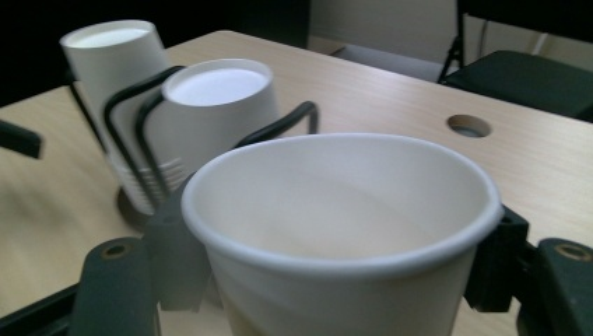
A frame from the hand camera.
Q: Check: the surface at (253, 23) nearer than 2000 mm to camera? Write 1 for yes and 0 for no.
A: 1
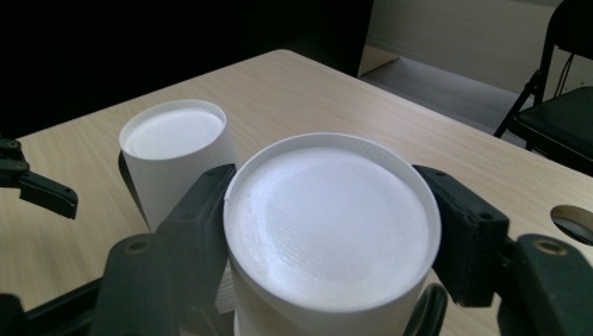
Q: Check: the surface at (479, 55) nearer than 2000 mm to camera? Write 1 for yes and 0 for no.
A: 1
